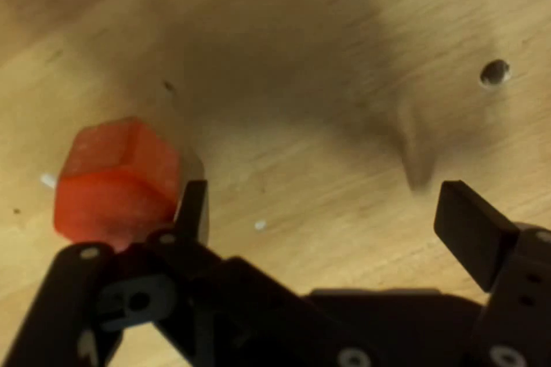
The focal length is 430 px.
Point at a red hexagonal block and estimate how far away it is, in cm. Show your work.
Location: (115, 184)
Opposite edges: (60, 170), (180, 195)
Apparent span = √((180 − 60)² + (195 − 170)²) = 123 px
Real span ≈ 3.6 cm
Depth = focal length × real span / apparent span = 430 × 3.6 / 123 = 12.6 cm
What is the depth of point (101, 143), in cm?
13.1
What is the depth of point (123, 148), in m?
0.13
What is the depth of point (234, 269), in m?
0.09
